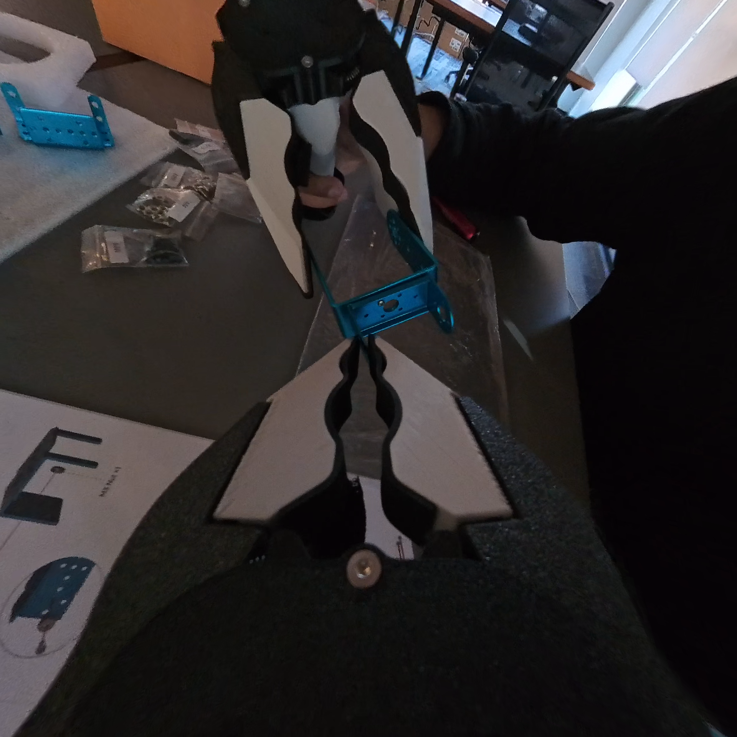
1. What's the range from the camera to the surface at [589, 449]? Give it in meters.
About 0.280 m.
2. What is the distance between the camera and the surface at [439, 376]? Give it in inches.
Approximately 10.1 in.
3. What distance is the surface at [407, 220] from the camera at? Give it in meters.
It's 0.168 m away.
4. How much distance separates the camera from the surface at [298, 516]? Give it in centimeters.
Close to 6.5 cm.
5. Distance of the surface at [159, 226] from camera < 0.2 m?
nope
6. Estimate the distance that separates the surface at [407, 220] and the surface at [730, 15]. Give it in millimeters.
The distance is about 4768 mm.
